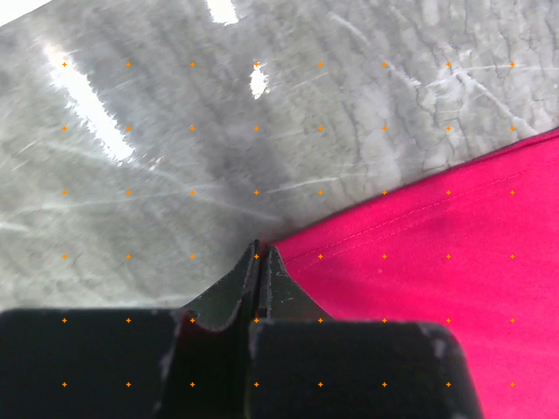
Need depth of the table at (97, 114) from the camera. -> 4.9 inches
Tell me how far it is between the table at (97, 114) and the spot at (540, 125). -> 7.5 inches
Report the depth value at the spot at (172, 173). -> 5.4 inches
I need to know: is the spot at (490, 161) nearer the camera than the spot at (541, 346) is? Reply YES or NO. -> YES
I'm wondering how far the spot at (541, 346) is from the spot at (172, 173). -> 9.6 inches
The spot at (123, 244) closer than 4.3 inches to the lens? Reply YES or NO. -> NO
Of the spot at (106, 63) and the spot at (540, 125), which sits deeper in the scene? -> the spot at (540, 125)
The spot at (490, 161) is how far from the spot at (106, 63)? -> 6.6 inches
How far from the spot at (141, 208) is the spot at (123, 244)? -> 0.7 inches
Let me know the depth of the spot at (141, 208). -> 5.5 inches
